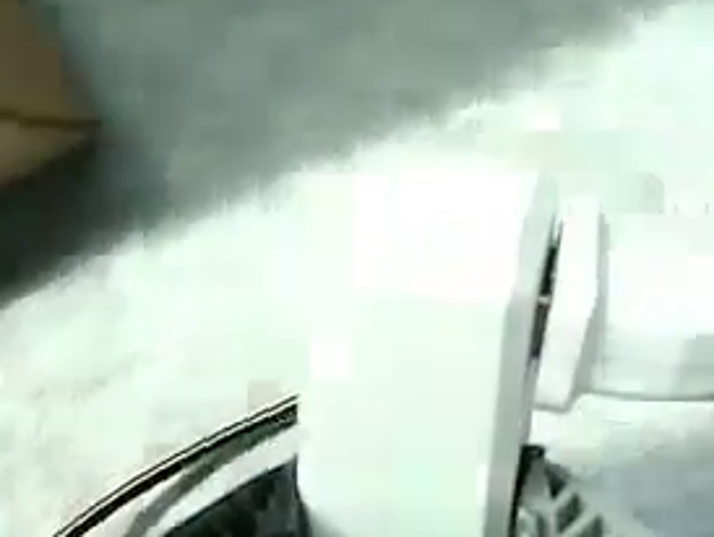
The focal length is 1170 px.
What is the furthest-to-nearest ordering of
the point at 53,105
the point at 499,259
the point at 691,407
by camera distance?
the point at 53,105, the point at 691,407, the point at 499,259

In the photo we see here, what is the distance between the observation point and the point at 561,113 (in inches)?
8.93

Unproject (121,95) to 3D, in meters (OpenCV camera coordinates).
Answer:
(-0.051, -0.038, 0.262)

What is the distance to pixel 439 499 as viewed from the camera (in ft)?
0.402

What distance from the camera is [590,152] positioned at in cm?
22.5

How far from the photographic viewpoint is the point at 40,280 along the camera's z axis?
272mm

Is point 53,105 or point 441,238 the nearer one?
point 441,238

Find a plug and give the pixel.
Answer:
(681, 348)

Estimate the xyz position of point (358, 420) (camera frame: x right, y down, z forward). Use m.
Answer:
(0.000, 0.016, 0.121)

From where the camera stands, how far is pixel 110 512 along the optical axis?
0.840ft

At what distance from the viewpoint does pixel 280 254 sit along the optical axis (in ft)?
0.818

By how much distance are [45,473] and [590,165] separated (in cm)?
14.3

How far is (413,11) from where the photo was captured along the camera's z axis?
237 mm

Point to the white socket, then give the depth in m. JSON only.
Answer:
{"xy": [420, 418], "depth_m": 0.120}

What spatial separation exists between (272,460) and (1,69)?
3.78 inches

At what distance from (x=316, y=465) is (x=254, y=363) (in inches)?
5.12

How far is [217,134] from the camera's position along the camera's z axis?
25.4 centimetres

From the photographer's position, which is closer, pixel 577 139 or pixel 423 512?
pixel 423 512
